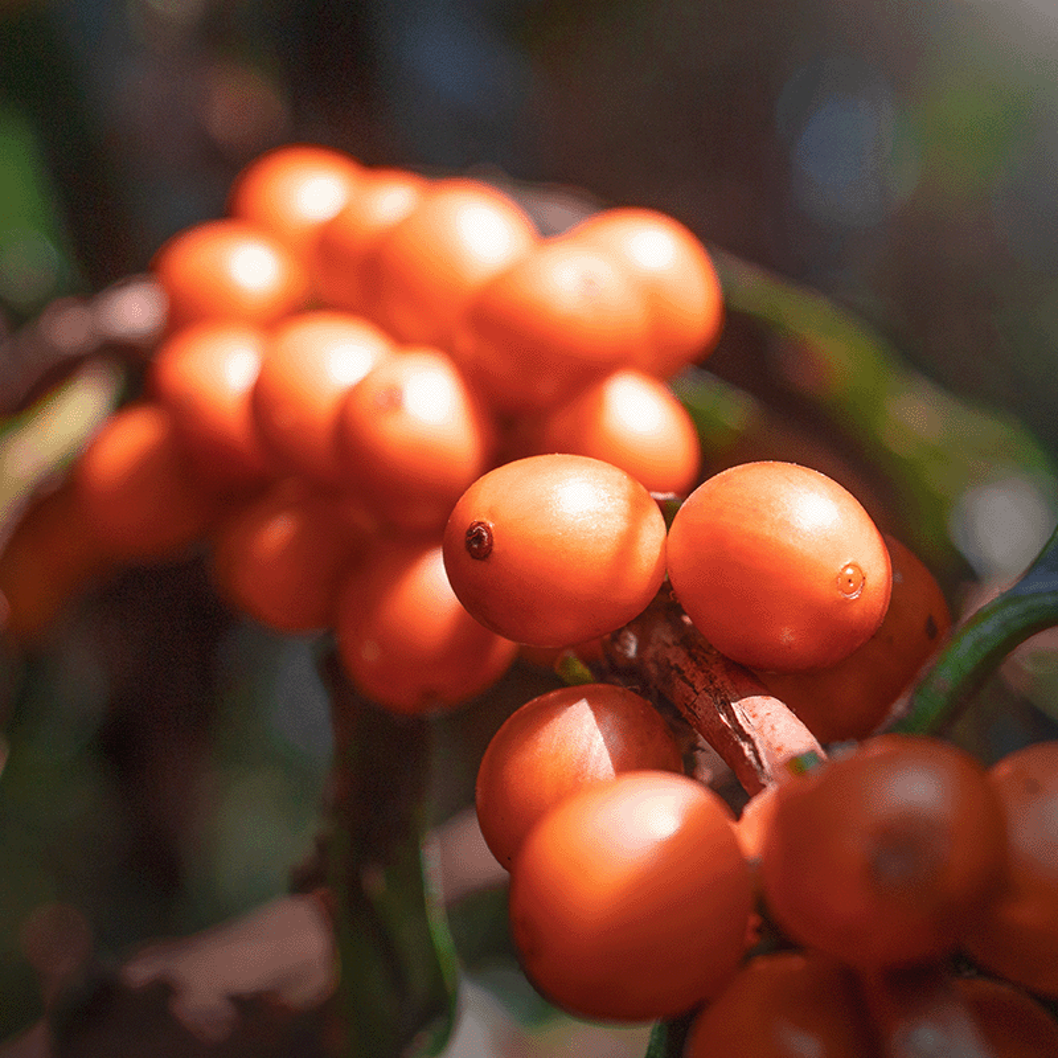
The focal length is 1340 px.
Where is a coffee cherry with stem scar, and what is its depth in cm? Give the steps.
Location: (632, 898)
Endpoints: (571, 1012), (693, 779)
Size in pixels = sqrt((693 - 571)^2 + (1012 - 779)^2) = 263 px
True size: about 1.4 cm
Distance = focal length * true size / size in pixels = 1340 * 1.4 / 263 = 7.1 cm
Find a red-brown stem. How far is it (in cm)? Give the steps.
Location: (712, 694)
Endpoints: (630, 623), (788, 761)
Size in pixels = sqrt((788 - 630)^2 + (761 - 623)^2) = 210 px
True size: about 1.4 cm
Distance = focal length * true size / size in pixels = 1340 * 1.4 / 210 = 8.9 cm
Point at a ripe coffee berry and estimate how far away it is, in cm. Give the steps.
Location: (556, 550)
Endpoints: (445, 553), (664, 545)
Size in pixels = sqrt((664 - 445)^2 + (553 - 545)^2) = 219 px
True size: about 1.4 cm
Distance = focal length * true size / size in pixels = 1340 * 1.4 / 219 = 8.6 cm
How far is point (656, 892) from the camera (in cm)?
7.1
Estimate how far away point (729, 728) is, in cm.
8.6
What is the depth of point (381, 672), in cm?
11.3
